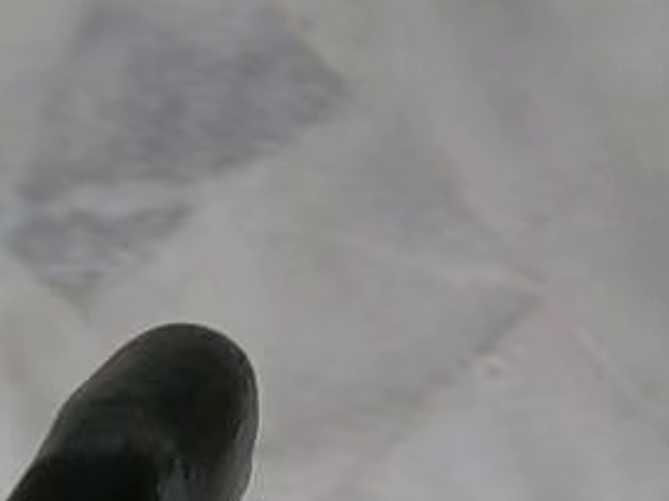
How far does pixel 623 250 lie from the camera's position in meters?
0.58

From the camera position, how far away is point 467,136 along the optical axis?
60.1cm

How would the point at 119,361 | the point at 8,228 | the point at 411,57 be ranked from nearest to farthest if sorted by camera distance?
the point at 119,361
the point at 411,57
the point at 8,228

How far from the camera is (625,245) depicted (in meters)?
0.58

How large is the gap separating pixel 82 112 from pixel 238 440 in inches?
23.42

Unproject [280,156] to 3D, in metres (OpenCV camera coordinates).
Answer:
(-0.031, -0.057, 0.633)

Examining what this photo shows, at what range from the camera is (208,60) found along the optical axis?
2.089 feet

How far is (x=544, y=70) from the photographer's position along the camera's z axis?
1.915 ft

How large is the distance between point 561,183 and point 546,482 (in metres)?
0.19

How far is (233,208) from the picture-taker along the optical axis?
2.121 ft

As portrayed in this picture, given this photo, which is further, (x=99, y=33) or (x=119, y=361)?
(x=99, y=33)

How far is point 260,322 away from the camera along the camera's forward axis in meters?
0.65

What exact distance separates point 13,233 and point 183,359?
62.9 centimetres

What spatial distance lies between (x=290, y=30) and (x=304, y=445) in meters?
0.26

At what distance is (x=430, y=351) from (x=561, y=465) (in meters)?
0.11

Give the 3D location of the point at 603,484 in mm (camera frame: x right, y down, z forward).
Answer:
(171, 148, 606)

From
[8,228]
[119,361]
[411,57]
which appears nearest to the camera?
[119,361]

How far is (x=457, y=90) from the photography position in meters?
0.60

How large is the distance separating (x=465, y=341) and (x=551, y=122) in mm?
144

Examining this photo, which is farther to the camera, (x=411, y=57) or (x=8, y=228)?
(x=8, y=228)

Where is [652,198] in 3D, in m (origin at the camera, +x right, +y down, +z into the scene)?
(0.189, -0.031, 0.577)

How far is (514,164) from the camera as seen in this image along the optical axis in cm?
59.6
